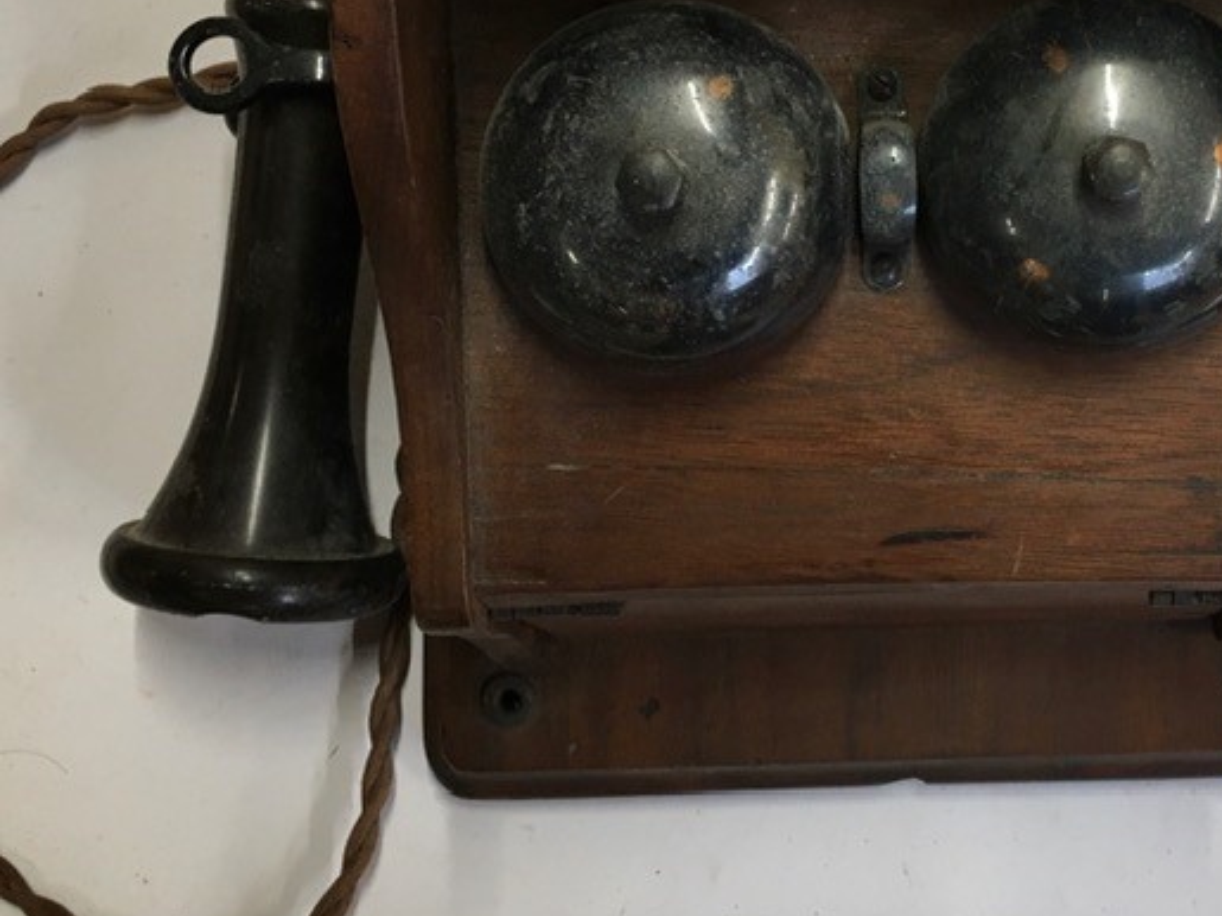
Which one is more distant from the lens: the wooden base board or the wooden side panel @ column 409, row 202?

the wooden base board

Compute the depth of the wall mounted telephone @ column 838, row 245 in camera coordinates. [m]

around 0.487 m

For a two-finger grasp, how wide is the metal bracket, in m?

around 0.012 m

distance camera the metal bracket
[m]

around 0.489 m

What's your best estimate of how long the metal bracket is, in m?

around 0.047 m

